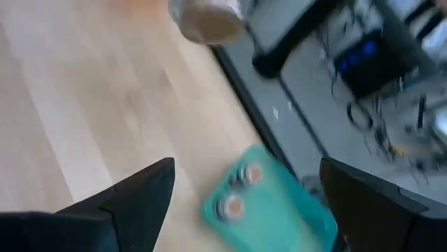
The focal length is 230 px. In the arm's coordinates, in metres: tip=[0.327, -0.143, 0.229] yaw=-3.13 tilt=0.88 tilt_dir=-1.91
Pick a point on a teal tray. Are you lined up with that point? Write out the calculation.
Teal tray: at (273, 211)
Where the gripper would land if it went straight down: (165, 210)
Gap right in the image: about 0.178 m
Gap up in the image: about 0.007 m
Image right, in the arm's axes = (cos(yaw), sin(yaw)) = (cos(-3.13), sin(-3.13)) = (-1.000, -0.012)
Image up, in the arm's axes = (-sin(yaw), cos(yaw)) = (0.012, -1.000)
Move = gap right * image right + gap up * image up = 0.178 * (-1.000, -0.012) + 0.007 * (0.012, -1.000) = (-0.178, -0.009) m
Target = tip + move = (0.327, -0.143) + (-0.178, -0.009) = (0.149, -0.152) m
Length of the move = sqrt((-0.178)^2 + (-0.009)^2) = 0.178 m
Lined up (within 0.02 m)? 0.178 >= 0.02, so no
